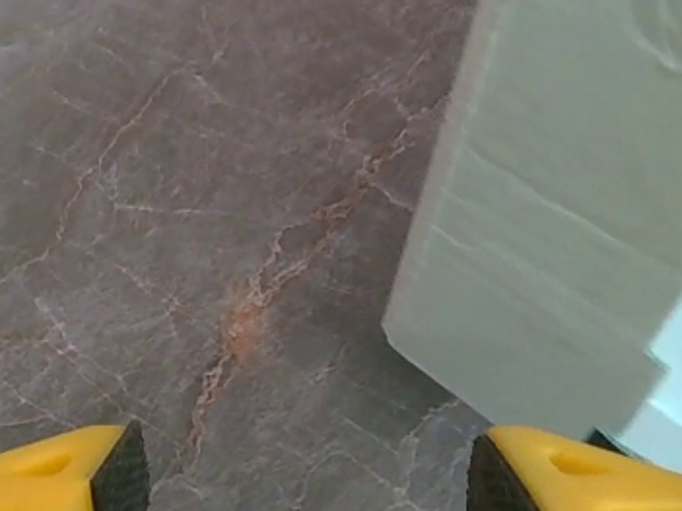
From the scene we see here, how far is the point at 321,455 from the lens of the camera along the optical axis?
16.8 cm

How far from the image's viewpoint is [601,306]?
4.59 inches

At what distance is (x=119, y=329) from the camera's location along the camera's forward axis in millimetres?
171

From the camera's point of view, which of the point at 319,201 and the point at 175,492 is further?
the point at 319,201

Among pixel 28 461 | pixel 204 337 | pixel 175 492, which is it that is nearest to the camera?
pixel 28 461

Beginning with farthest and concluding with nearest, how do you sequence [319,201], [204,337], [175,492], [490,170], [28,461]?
[319,201], [204,337], [175,492], [490,170], [28,461]

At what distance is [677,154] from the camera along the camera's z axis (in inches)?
3.72

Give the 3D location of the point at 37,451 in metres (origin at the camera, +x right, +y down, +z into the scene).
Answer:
(-0.032, 0.021, 0.082)

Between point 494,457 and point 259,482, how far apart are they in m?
0.084

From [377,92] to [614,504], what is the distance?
0.606 feet

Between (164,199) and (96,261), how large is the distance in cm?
2.6

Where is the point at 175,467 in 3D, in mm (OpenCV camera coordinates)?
(-33, 43, 157)

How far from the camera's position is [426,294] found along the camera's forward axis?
144 millimetres

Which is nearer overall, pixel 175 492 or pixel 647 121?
pixel 647 121

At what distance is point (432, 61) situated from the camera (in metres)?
0.260

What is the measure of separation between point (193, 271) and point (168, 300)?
0.010m

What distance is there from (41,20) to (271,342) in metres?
0.123

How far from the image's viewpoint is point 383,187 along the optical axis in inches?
8.62

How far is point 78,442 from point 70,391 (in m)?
0.081

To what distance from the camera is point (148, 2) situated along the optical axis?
0.237m

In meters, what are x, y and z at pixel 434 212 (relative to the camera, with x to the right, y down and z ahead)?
(0.015, -0.007, 0.129)

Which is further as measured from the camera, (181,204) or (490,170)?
(181,204)

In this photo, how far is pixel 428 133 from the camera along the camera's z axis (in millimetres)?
237
